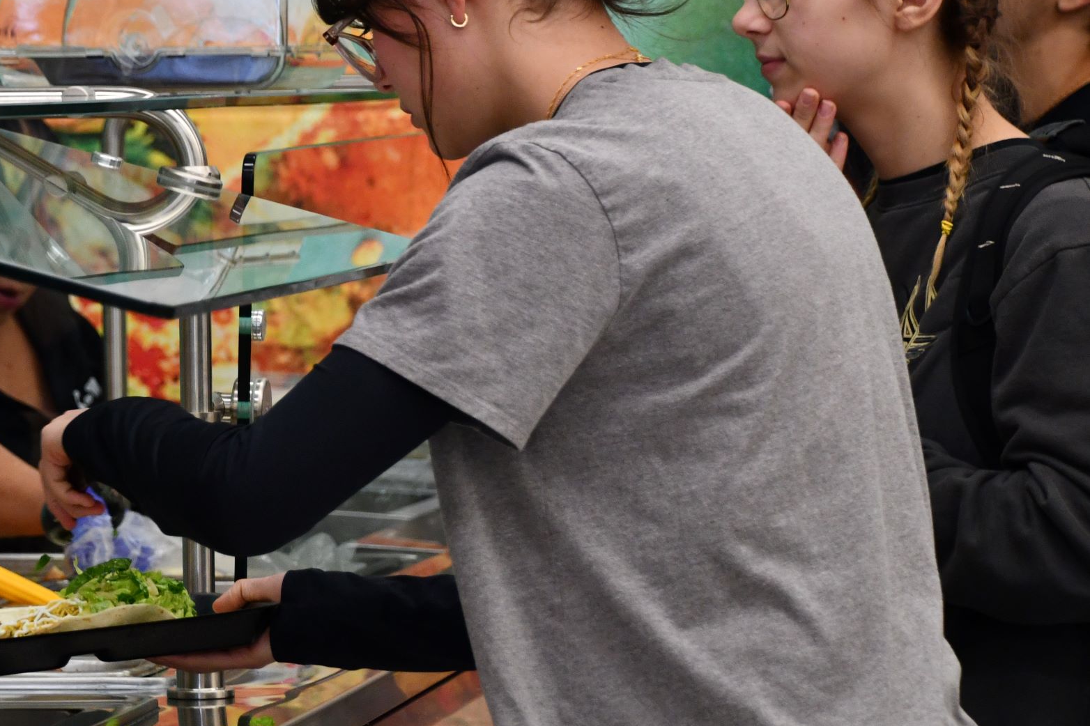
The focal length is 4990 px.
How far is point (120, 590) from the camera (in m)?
3.995
